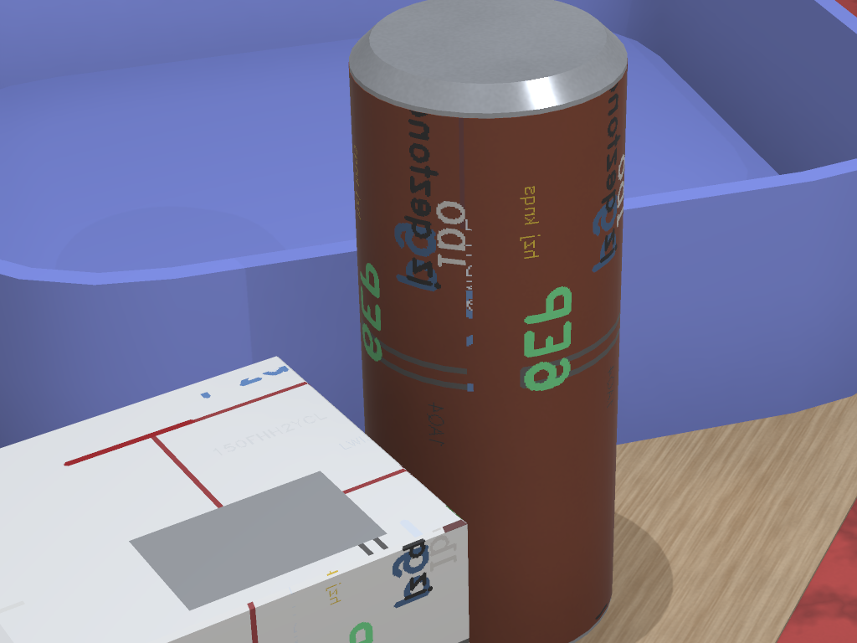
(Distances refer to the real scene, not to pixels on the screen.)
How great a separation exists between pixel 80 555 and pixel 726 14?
1.198ft

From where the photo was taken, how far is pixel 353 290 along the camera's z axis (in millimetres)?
464

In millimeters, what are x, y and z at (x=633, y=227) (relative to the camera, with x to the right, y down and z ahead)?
(48, -22, 477)

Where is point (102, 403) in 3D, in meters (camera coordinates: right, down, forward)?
(-0.074, 0.019, 0.464)

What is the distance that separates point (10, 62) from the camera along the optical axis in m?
0.697

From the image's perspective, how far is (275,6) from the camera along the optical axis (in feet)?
2.352

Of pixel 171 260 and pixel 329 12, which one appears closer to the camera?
pixel 171 260

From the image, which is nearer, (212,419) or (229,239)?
(212,419)

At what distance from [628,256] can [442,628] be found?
0.474 feet

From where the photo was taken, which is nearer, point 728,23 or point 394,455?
point 394,455

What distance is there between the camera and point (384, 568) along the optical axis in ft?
1.141

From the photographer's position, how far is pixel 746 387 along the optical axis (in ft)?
1.670

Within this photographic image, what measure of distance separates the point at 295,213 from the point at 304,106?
3.07 inches

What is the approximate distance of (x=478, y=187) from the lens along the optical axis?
0.373 meters

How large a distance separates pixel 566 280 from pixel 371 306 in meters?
0.040

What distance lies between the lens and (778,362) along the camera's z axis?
0.508 metres

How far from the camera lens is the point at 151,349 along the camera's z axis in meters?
0.458

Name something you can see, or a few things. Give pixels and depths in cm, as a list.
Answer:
- can [497, 290]: 38.4 cm
